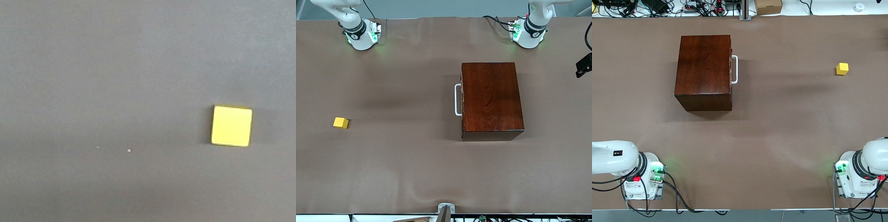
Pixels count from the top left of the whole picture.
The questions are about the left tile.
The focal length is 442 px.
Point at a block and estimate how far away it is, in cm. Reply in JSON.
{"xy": [232, 126], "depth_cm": 57.6}
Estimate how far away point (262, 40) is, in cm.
60.8
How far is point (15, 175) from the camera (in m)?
0.63
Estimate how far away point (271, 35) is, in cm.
60.7
